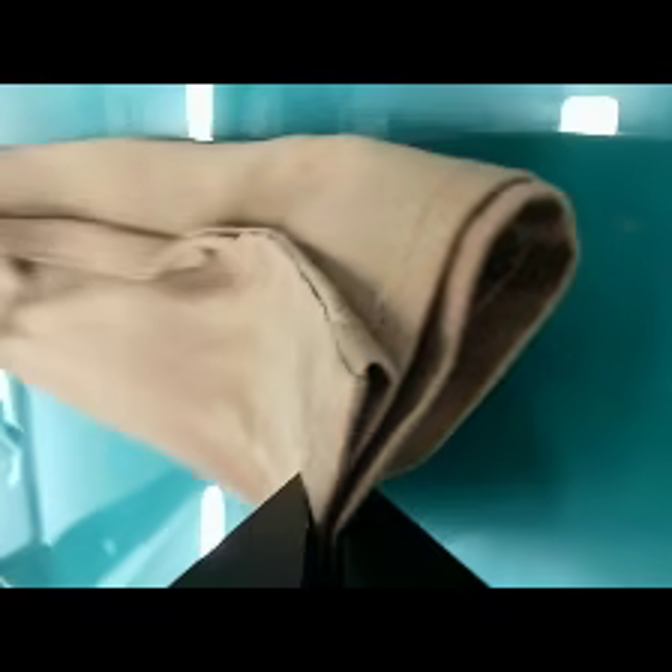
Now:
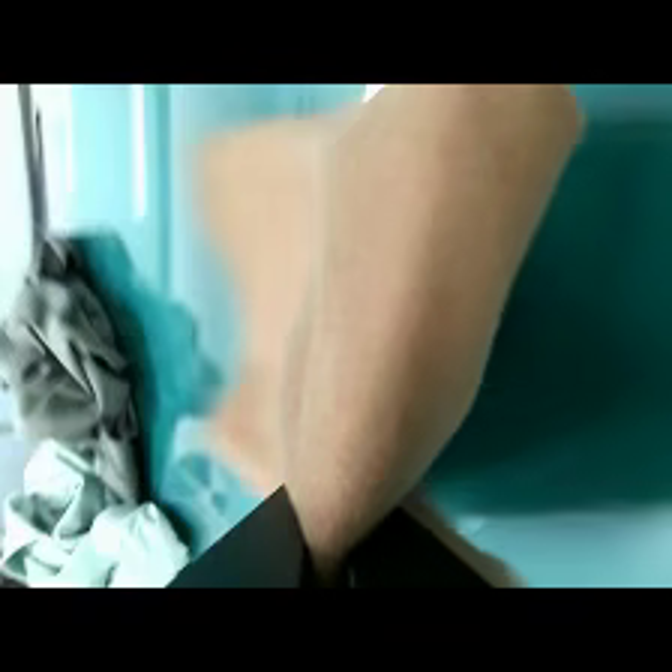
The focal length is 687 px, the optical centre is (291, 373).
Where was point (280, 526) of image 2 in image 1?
on the gripper
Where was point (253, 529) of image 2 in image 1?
on the gripper
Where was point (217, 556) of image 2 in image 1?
on the gripper
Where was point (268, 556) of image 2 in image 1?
on the gripper
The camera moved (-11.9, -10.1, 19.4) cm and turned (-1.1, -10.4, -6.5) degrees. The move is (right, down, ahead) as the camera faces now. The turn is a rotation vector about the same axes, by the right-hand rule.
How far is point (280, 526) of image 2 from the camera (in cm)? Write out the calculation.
Match in image 1: it moves with the camera, so can't triangulate
Estimated depth ≈ 13.1 cm
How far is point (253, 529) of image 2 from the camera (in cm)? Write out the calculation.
Match in image 1: it moves with the camera, so can't triangulate
Estimated depth ≈ 12.9 cm
